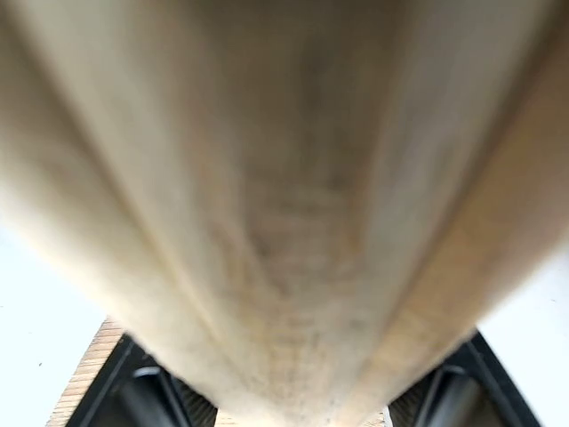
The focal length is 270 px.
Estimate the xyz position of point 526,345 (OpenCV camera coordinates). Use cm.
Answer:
(17.6, 8.6, 20.2)

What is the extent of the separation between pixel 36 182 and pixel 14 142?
0.011 m

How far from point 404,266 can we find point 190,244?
0.156ft

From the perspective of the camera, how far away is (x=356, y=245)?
0.057 m

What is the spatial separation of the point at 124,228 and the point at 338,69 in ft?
0.201

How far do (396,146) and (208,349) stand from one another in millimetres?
56

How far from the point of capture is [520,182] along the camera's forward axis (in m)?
0.057

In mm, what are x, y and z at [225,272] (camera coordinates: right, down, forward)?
(-15, 9, 61)

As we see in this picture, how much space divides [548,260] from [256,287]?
96 millimetres

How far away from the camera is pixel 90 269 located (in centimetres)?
7.7

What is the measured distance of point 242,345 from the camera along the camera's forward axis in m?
0.057

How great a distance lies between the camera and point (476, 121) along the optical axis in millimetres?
53

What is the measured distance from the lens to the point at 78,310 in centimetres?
27.6

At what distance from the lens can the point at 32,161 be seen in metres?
0.073

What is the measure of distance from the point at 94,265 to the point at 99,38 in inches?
2.16

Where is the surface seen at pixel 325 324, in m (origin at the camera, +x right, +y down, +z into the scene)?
(0.007, 0.021, 0.060)

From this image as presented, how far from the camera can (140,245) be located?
2.60 inches

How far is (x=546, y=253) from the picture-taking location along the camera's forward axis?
0.079 metres
